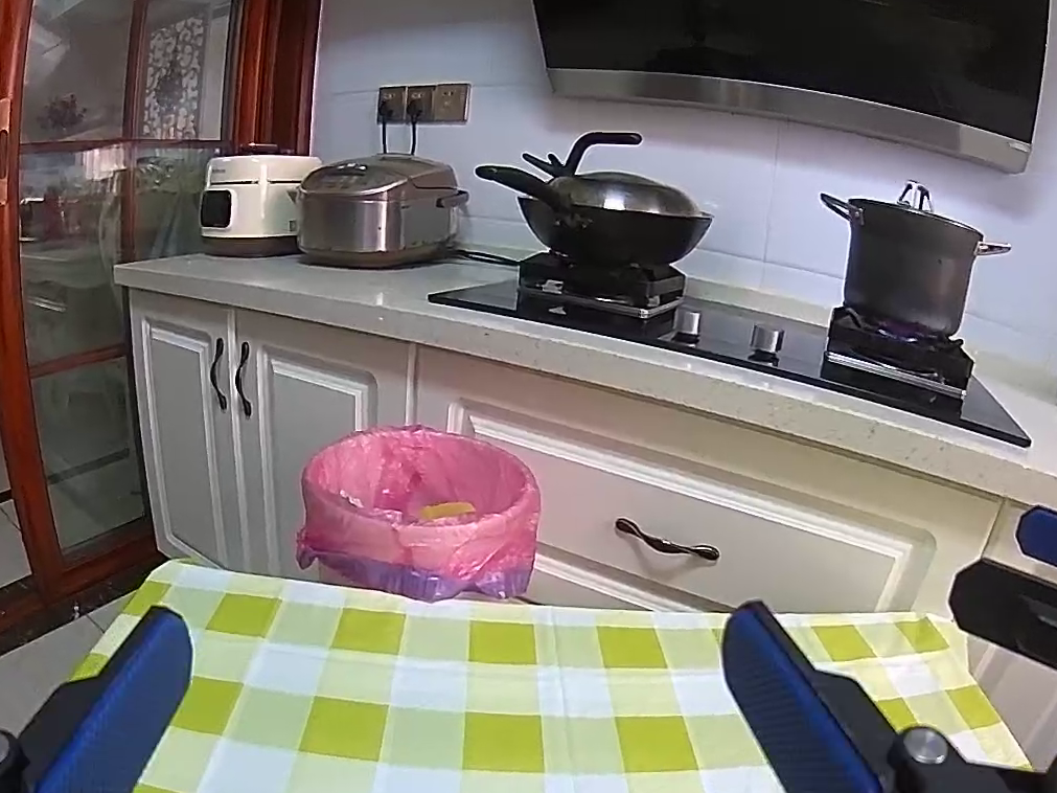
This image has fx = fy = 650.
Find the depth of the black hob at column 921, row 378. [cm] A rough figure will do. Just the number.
66
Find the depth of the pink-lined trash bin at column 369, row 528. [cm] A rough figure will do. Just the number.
57
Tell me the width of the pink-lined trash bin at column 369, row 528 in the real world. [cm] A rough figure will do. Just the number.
23
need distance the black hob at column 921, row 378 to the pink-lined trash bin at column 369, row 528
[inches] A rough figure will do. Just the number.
27
